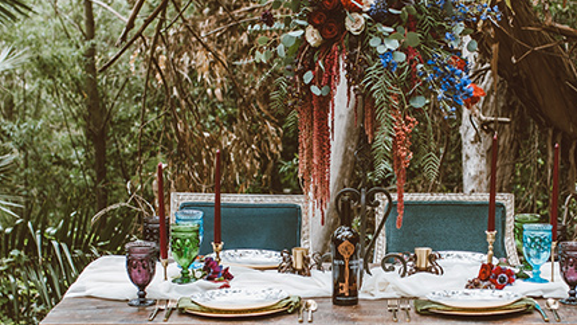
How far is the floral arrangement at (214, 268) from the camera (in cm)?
238.7
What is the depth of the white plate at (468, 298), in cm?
215.4
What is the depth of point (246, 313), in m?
2.092
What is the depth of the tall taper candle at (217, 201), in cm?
240.0
